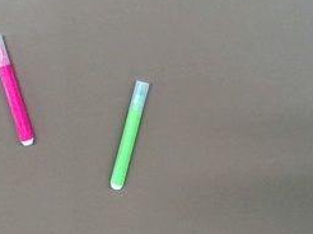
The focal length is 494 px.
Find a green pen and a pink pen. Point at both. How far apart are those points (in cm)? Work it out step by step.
Green pen: at (127, 136), depth ~ 57.3 cm
Pink pen: at (12, 90), depth ~ 57.1 cm
Gap across the image ~ 14.4 cm
Depth gap = 57.3 - 57.1 = 0.2 cm
Straight-line distance = sqrt(gap across the image**2 + depth gap**2) = sqrt(14.4**2 + 0.2**2) = 14.4 cm
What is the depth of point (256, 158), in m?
0.578
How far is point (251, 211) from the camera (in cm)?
59.0
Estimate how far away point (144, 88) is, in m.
0.566
